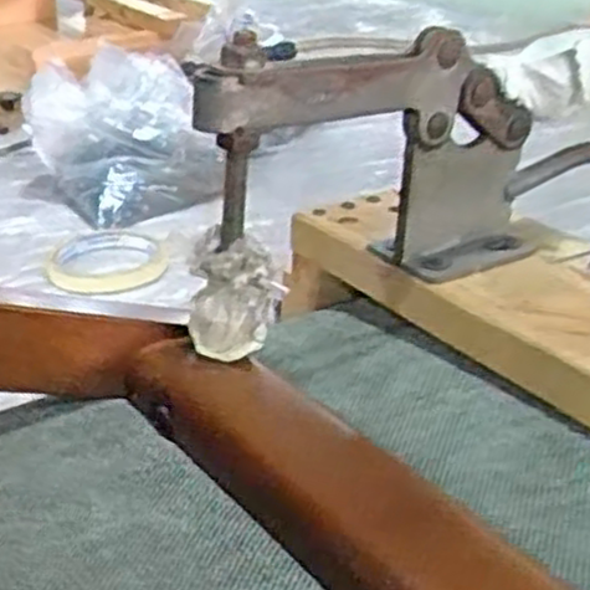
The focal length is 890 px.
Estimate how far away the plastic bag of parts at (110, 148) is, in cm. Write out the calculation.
Edges: (98, 51), (150, 219)
True size ≈ 15.5 cm
Size in pixels = √((150 − 98)² + (219 − 51)²) = 176 px
Distance from the camera = focal length × true size ÷ size in pixels = 890 × 15.5 ÷ 176 = 78.4 cm
